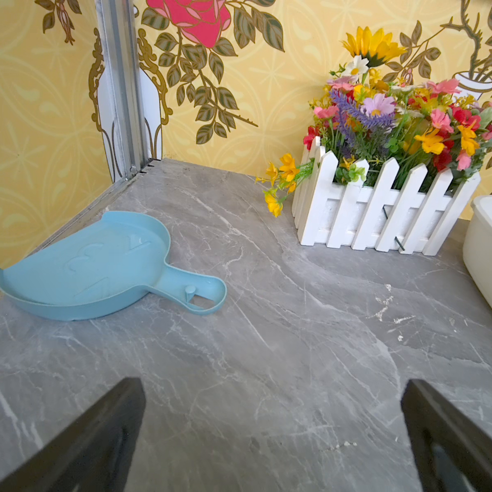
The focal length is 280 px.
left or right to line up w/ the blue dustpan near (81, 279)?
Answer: Going by the photo, left.
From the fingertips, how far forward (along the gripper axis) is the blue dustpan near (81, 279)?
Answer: Roughly 0.16 m.
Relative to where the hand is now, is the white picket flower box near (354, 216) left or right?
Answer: Going by the photo, right.
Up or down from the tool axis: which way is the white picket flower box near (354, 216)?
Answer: Shift down.
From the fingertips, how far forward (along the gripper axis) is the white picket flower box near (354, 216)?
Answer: Roughly 0.26 m.
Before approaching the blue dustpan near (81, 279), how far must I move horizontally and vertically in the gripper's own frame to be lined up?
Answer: You'd move 0.18 m left and 0.06 m down.
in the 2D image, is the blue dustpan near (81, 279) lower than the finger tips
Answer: No.
